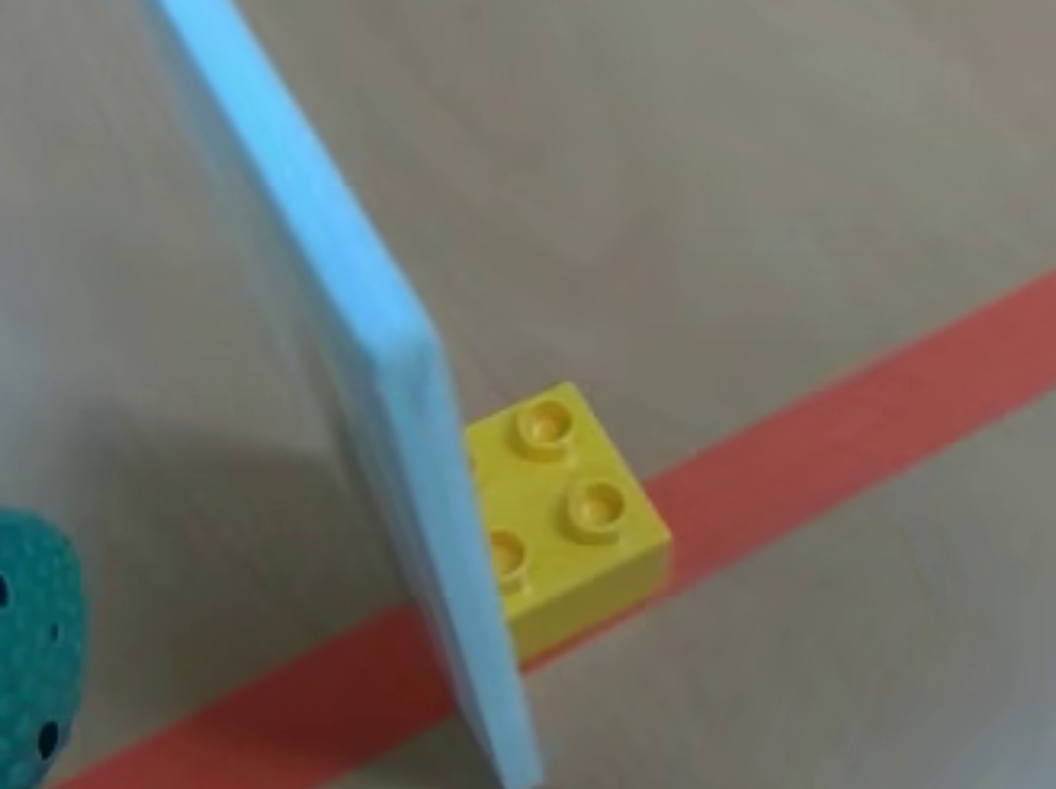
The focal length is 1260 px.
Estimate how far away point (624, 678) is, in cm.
20.5
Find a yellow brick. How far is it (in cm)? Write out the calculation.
Location: (579, 543)
Edges: (508, 407), (605, 620)
Size in the image = √((605 - 508)² + (620 - 407)²) = 234 px
Real size ≈ 3.7 cm
Depth = focal length × real size / size in the image = 1260 × 3.7 / 234 = 19.9 cm
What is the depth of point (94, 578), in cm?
21.2
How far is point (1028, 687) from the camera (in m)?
0.204
